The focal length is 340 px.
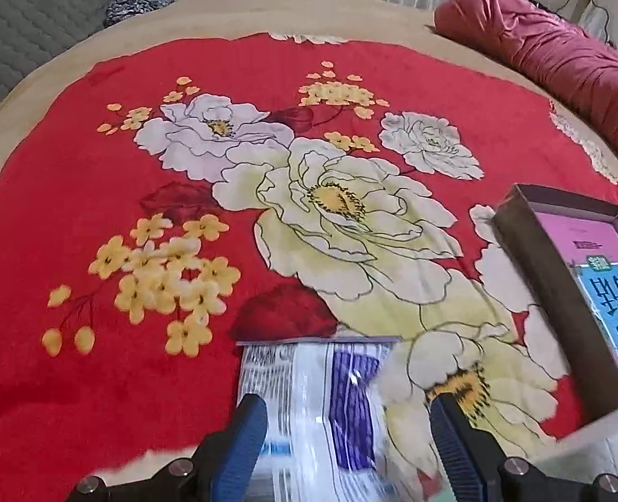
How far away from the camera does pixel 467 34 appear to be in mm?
801

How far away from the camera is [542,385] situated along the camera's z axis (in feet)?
0.510

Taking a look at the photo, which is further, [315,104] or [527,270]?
[315,104]

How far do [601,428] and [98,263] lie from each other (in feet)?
0.909

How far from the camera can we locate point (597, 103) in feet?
1.921

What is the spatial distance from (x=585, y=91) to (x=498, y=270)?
84.1 cm

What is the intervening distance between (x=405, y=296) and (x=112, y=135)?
0.977 feet

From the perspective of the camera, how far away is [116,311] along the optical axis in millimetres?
160

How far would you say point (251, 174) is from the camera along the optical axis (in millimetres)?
254

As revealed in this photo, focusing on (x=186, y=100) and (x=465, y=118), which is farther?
(x=465, y=118)

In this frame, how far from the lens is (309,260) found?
19.9 cm

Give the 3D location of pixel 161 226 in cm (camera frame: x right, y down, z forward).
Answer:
(-9.5, -1.9, 20.4)

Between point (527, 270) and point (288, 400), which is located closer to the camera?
point (288, 400)

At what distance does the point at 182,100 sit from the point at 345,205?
22.7 cm

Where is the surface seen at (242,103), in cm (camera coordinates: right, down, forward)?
(-7.2, -15.6, 32.7)

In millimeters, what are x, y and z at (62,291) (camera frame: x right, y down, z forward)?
(-148, 15, 162)

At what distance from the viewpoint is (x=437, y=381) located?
0.153m

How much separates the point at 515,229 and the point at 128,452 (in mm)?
290

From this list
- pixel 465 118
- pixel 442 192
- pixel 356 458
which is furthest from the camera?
pixel 465 118

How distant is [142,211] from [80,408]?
0.132 meters

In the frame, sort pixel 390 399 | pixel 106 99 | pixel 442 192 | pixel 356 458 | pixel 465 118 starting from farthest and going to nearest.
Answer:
pixel 465 118 → pixel 106 99 → pixel 442 192 → pixel 390 399 → pixel 356 458

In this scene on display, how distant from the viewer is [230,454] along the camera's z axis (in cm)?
7.9

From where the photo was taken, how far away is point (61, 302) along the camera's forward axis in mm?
157
